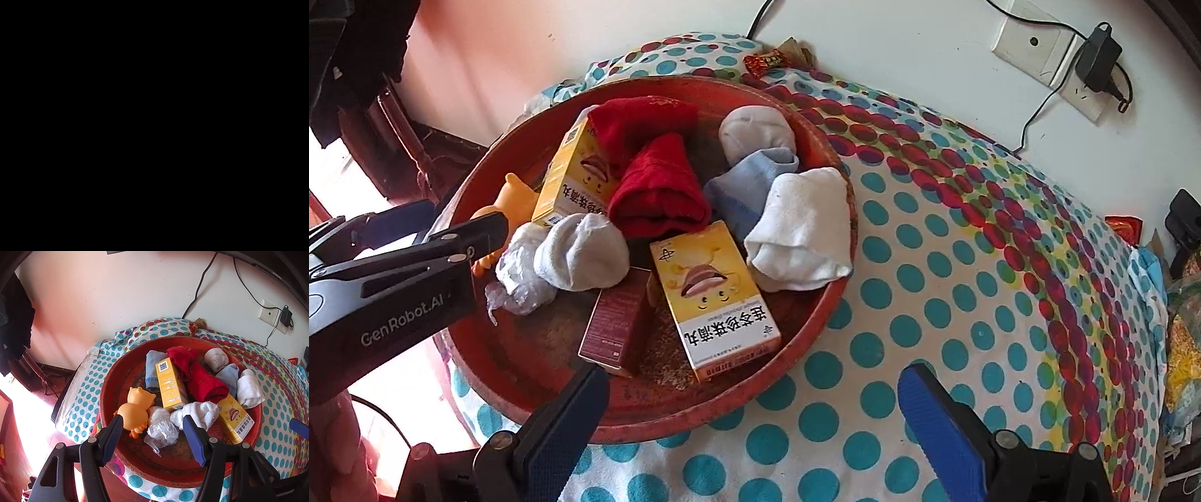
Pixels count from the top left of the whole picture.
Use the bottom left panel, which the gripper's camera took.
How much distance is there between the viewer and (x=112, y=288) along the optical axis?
33.5 centimetres

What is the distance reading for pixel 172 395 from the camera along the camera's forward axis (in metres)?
0.17

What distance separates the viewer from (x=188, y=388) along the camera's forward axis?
0.21 metres

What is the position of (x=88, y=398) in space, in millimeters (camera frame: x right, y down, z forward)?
(-254, 55, 416)

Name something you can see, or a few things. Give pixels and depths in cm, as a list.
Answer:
- crumpled plastic bag [162,426]: 16.7 cm
- red tray [123,446]: 17.3 cm
- yellow duck toy [135,407]: 18.0 cm
- white sock [199,414]: 14.8 cm

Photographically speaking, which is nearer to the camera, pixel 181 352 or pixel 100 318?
pixel 181 352

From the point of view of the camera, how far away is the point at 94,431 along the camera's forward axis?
0.20 meters

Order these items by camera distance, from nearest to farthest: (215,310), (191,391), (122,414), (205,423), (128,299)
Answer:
(205,423)
(122,414)
(191,391)
(215,310)
(128,299)

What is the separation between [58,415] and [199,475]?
0.53 m

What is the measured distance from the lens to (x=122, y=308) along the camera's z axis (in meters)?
0.41

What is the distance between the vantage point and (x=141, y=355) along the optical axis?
11.22 inches

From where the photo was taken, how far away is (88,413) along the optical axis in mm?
380

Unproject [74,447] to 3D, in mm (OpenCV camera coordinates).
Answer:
(-58, 47, 64)

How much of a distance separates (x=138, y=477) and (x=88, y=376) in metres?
0.47

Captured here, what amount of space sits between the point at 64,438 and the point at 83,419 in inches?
27.66

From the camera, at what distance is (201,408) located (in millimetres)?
151

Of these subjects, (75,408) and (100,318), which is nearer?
(75,408)

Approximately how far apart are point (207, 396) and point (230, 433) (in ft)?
0.27
